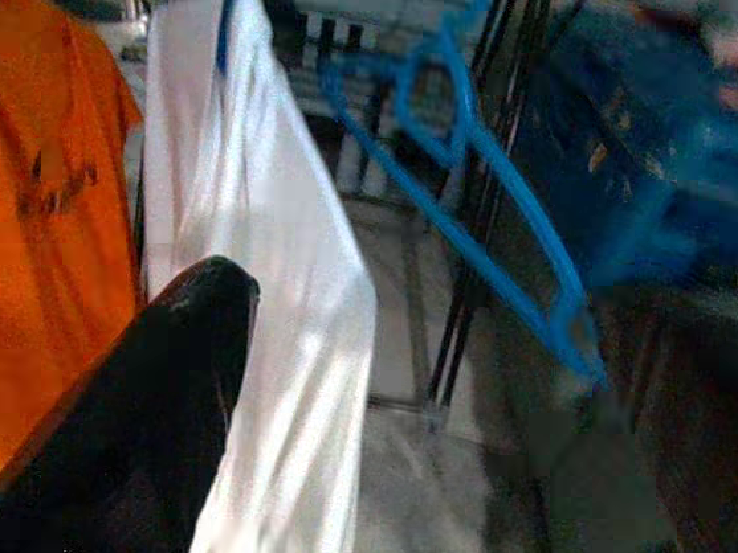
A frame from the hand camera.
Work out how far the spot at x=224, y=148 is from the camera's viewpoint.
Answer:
11.9 inches
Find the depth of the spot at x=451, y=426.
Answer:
41.7 inches
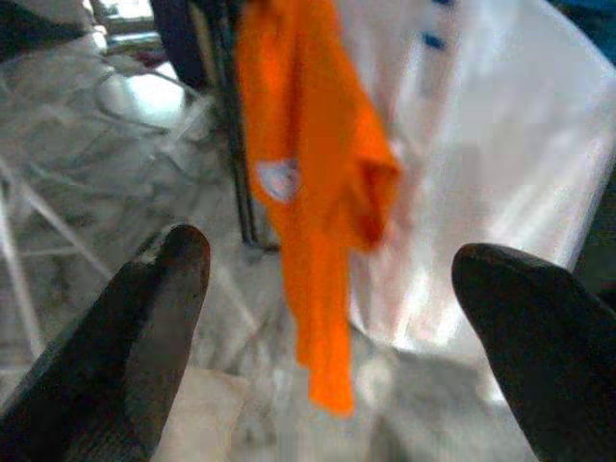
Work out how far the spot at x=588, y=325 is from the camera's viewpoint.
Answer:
2.4 inches
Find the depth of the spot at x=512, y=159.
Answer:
15.9 inches
